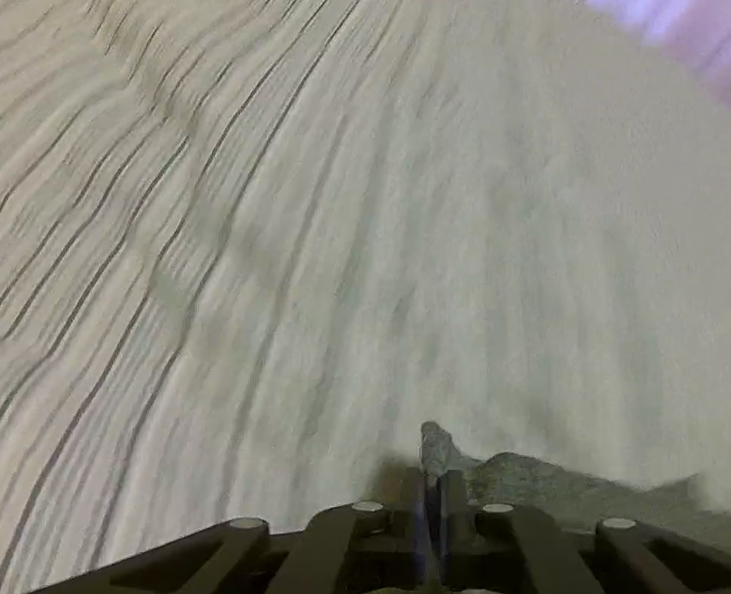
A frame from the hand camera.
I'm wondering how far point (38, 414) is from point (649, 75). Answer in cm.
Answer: The distance separating point (649, 75) and point (38, 414) is roughly 81 centimetres.
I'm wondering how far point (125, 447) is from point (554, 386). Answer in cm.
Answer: The distance separating point (554, 386) and point (125, 447) is roughly 17 centimetres.
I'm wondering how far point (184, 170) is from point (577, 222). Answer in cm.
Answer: The distance separating point (577, 222) and point (184, 170) is roughly 22 centimetres.
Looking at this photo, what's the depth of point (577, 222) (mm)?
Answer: The estimated depth of point (577, 222) from the camera is 322 millimetres.
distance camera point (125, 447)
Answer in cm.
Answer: The distance from the camera to point (125, 447) is 15 centimetres.
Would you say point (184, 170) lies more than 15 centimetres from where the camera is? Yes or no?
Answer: Yes.
